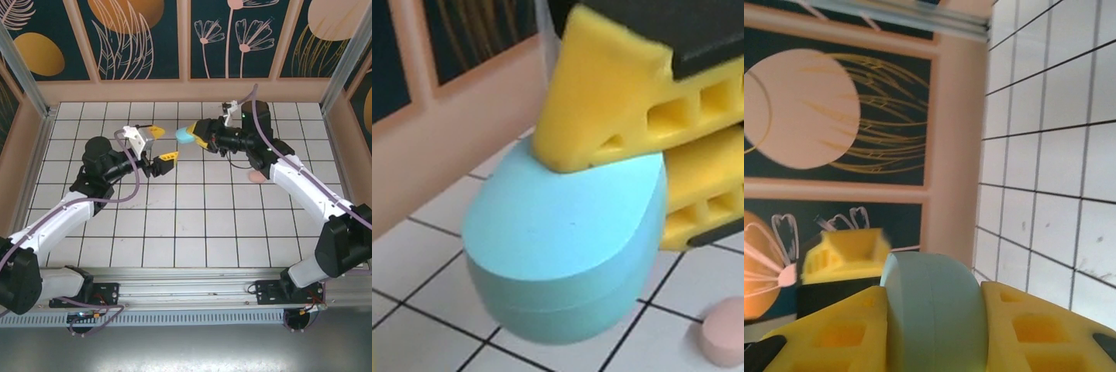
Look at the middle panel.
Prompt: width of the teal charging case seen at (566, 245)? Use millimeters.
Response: 42 mm

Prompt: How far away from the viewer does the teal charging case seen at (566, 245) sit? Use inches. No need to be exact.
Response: 5 in

